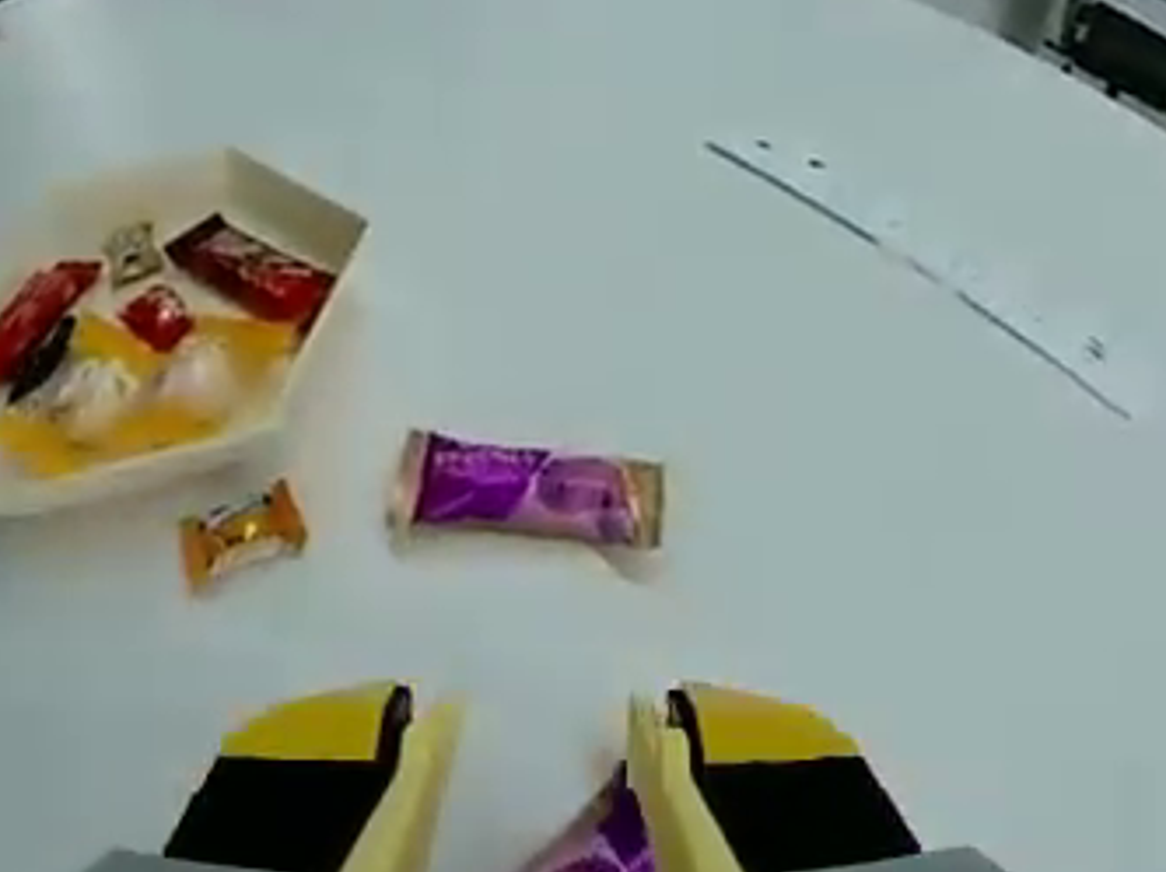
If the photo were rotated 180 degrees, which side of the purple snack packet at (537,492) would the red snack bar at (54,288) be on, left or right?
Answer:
right
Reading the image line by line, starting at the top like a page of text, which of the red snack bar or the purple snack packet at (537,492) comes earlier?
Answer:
the red snack bar
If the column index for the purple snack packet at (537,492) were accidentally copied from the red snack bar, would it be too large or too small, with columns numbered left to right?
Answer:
too small
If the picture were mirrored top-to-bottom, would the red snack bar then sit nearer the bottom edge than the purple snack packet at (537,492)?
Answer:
yes
